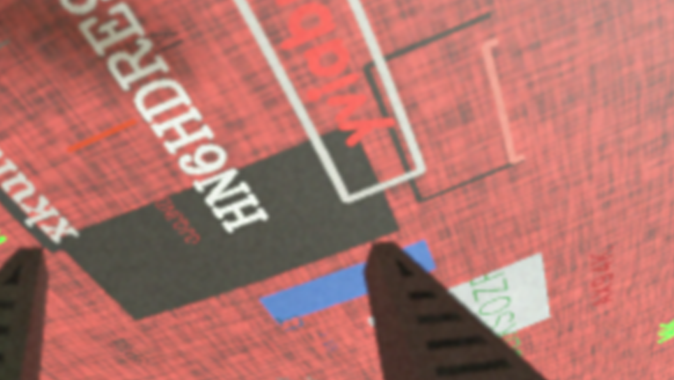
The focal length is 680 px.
Measure the surface at [645, 346] to the surface at [381, 5], straight line. Answer in a sentence.
=> As the crow flies, the surface at [645, 346] to the surface at [381, 5] is 25.2 cm.
Which is further off, the surface at [381, 5] or the surface at [645, 346]? Answer in a sentence.
=> Seen from the camera, of the surface at [381, 5] and the surface at [645, 346] the further one is the surface at [645, 346].
The surface at [406, 158]: less than 30 cm from camera? Answer yes or no.
=> yes
Depth of the surface at [668, 130] from the viewer? Answer in a sentence.
=> In camera coordinates, the surface at [668, 130] has a depth of 20.8 cm.
Give the 3D distance separating the surface at [406, 158] and the surface at [668, 130]. Answer in a sentence.
=> The distance separating the surface at [406, 158] and the surface at [668, 130] is roughly 9.3 cm.
